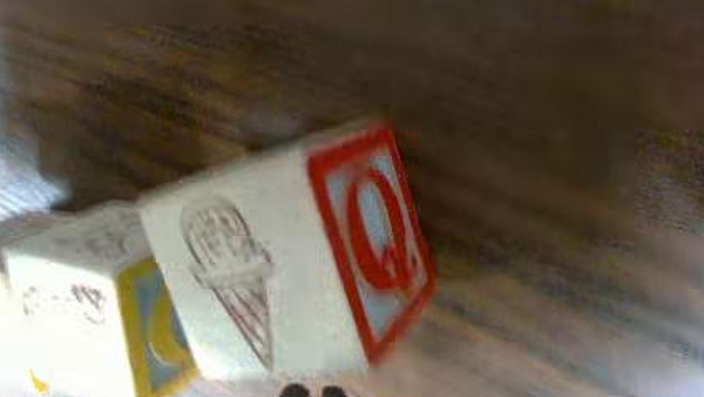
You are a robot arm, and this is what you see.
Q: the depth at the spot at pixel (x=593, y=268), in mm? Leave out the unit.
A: 84
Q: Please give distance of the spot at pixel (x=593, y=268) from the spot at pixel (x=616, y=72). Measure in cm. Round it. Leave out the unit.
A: 3
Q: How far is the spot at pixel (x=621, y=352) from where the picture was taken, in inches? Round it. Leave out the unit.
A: 3
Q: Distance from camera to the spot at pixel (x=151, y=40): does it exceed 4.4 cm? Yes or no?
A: yes
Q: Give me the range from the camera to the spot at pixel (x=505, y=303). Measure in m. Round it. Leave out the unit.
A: 0.09
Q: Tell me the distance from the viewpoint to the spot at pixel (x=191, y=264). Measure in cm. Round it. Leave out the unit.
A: 8
